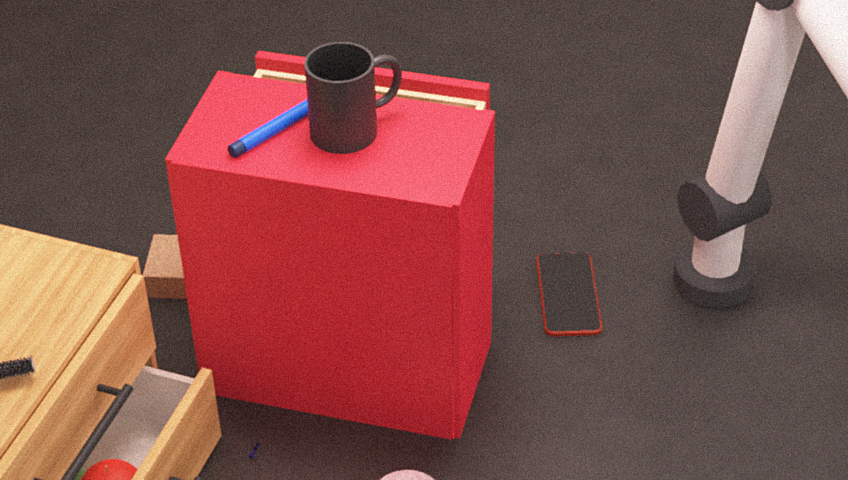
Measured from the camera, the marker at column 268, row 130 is 1.74 m away.
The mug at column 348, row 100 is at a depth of 1.69 m.
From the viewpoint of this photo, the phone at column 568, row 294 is 2.07 m away.
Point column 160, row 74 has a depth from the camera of 2.44 m.
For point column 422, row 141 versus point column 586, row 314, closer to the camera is point column 422, row 141.
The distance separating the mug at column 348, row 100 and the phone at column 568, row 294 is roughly 0.51 m.
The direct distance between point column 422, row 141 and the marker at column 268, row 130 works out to 0.16 m.
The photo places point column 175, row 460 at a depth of 1.78 m.
